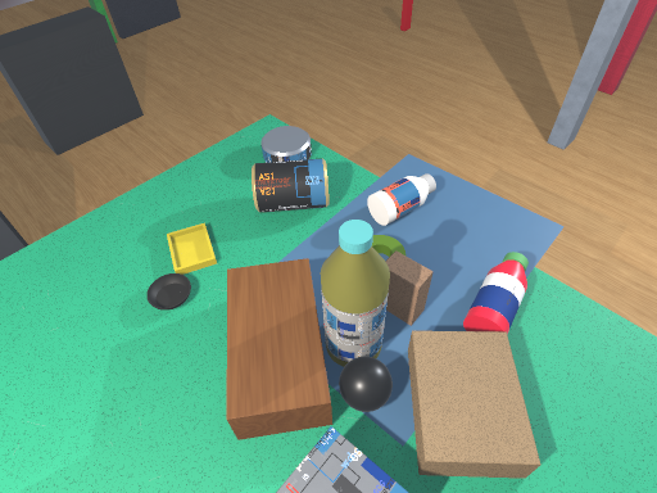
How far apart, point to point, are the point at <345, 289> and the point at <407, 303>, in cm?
14.0 centimetres
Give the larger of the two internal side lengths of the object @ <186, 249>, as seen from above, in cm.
6.7 centimetres
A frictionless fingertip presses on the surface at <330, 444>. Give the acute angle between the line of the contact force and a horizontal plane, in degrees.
90 degrees
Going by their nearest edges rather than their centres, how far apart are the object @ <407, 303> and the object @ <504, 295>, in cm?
5.0 centimetres
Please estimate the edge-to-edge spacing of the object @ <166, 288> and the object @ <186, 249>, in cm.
0.8 centimetres
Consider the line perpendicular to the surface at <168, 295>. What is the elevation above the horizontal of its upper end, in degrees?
90 degrees
